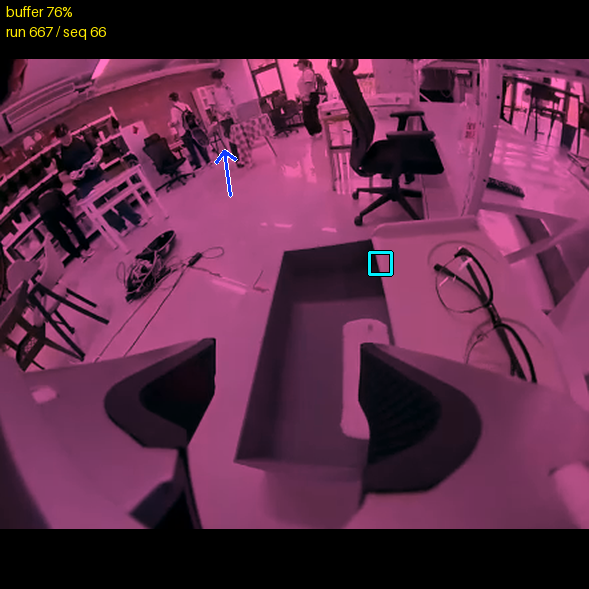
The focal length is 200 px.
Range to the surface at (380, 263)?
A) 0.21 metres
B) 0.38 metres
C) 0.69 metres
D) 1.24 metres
A
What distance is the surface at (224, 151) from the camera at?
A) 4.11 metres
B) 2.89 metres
A
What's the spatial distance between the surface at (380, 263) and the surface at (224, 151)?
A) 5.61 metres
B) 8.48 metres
A
